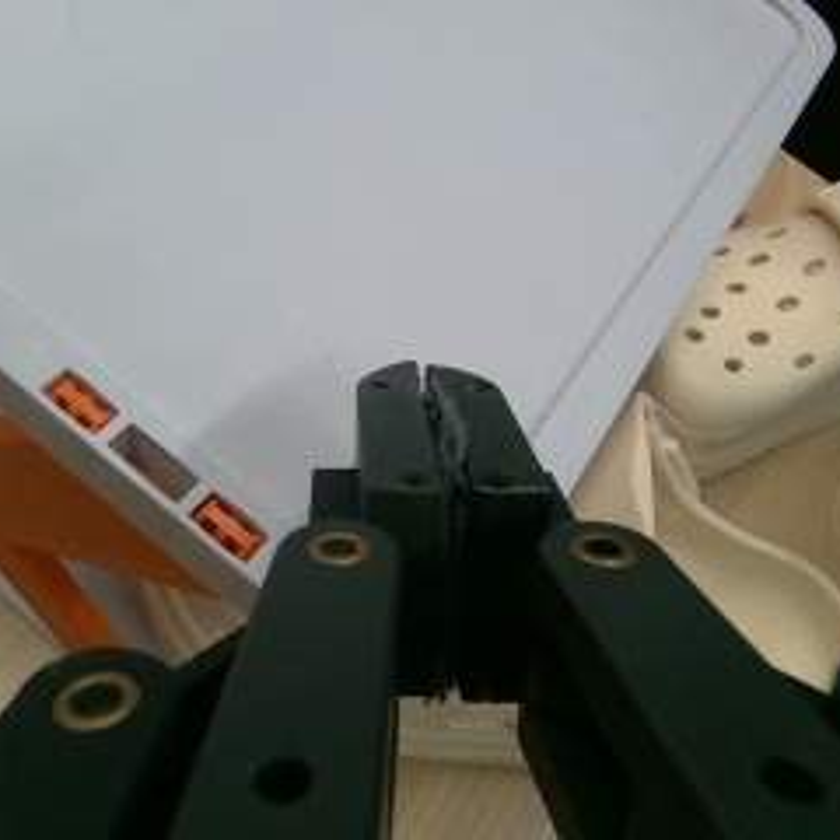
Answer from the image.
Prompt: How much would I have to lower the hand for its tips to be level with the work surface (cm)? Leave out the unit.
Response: 17.3

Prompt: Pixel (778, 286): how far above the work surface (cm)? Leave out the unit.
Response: 7.4

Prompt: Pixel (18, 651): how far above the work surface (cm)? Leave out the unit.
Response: 0.0

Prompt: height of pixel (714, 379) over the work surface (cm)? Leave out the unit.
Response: 6.7

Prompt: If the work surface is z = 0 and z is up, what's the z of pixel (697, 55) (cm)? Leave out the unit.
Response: 17.0

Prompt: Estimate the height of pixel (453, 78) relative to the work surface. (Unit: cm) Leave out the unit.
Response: 16.9

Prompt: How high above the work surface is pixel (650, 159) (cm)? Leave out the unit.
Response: 16.9

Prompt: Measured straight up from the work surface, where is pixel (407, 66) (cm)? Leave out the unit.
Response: 16.9

